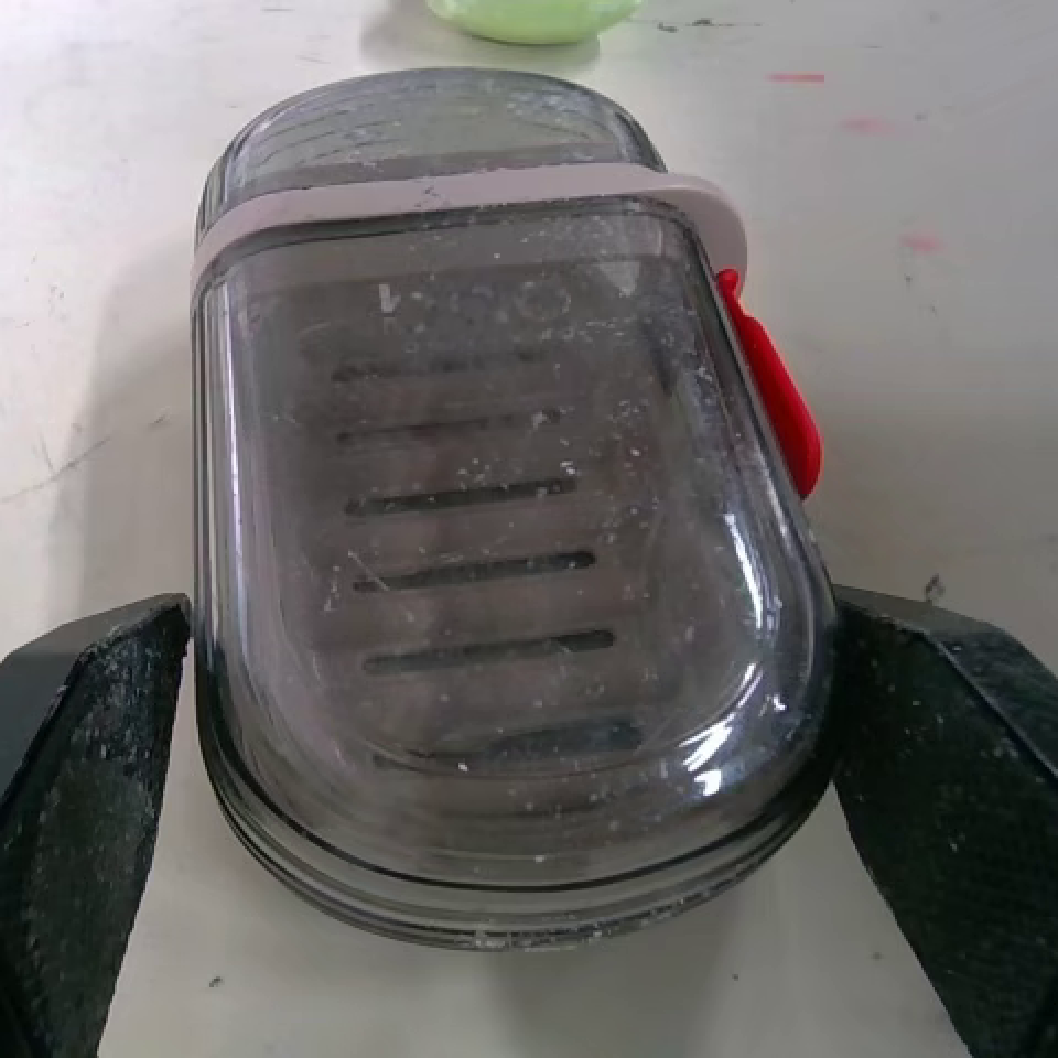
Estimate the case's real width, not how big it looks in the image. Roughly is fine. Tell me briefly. Looks like 6 cm.
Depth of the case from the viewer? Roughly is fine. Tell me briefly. Roughly 9 cm from the viewpoint.
